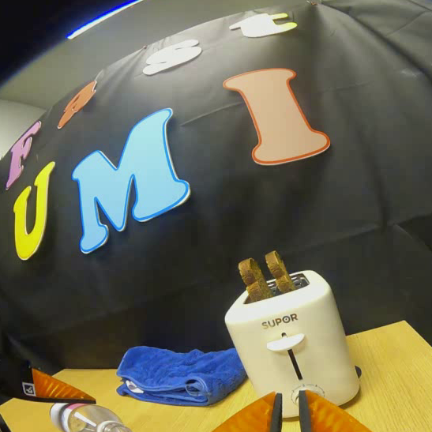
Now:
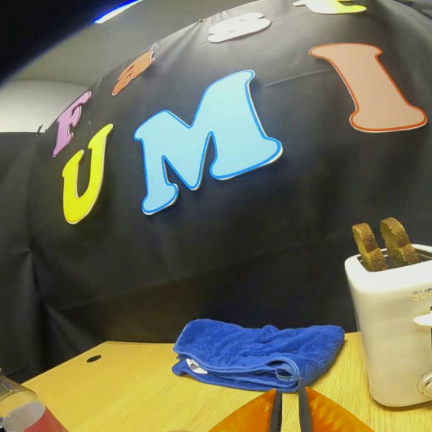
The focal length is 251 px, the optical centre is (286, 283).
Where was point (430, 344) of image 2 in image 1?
[291, 365]
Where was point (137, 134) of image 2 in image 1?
[75, 174]
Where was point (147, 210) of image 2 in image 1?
[84, 249]
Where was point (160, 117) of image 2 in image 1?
[93, 157]
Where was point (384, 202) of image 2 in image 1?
[287, 230]
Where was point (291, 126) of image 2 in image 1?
[201, 164]
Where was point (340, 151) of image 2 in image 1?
[242, 186]
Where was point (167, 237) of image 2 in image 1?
[102, 273]
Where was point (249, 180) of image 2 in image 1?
[165, 220]
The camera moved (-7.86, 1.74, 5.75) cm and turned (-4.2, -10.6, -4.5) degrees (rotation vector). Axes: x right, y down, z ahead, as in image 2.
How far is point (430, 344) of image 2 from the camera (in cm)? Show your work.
Match in image 1: (291, 365)
Lens distortion: too large to triangulate
Depth ≈ 18.4 cm
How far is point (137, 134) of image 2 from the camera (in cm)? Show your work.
Match in image 1: (75, 174)
Lens distortion: too large to triangulate
Depth ≈ 45.3 cm
